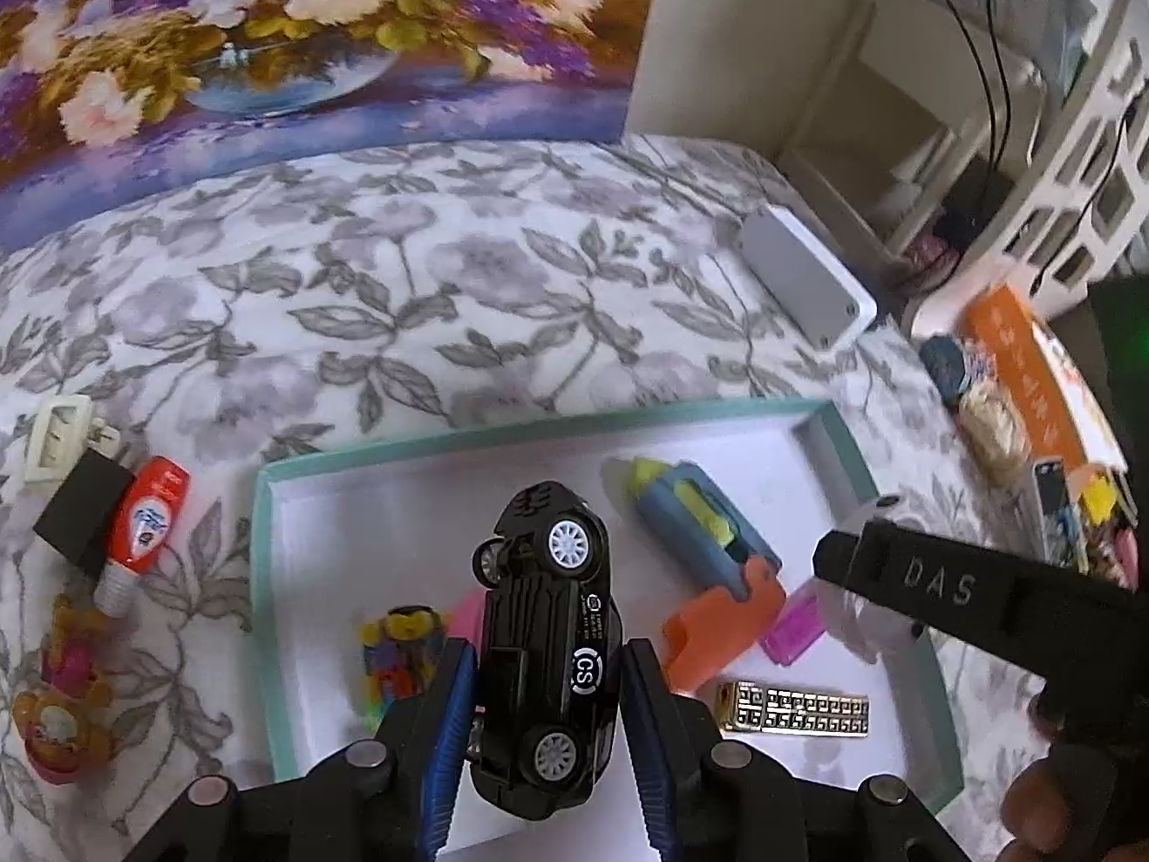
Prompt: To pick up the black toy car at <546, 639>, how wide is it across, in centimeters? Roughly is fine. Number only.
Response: 3

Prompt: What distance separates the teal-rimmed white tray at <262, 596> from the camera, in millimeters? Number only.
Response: 178

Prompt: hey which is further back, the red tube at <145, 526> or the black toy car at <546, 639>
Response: red tube

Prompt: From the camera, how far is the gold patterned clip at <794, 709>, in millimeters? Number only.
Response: 199

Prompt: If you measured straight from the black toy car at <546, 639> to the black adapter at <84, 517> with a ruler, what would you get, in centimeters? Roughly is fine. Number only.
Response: 21

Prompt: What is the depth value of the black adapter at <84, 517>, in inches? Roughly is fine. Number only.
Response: 7

